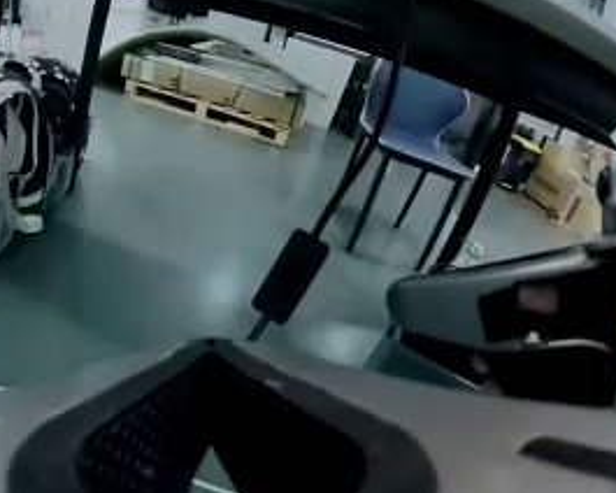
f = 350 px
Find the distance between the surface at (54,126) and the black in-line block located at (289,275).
867 mm.
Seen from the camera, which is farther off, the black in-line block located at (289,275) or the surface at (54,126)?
The surface at (54,126).
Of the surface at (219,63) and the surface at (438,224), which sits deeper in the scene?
The surface at (219,63).
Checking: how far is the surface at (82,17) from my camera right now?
2208 mm.
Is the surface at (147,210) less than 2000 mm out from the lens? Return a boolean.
True
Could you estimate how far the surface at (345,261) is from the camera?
1272 mm.
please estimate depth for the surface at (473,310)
144 mm.
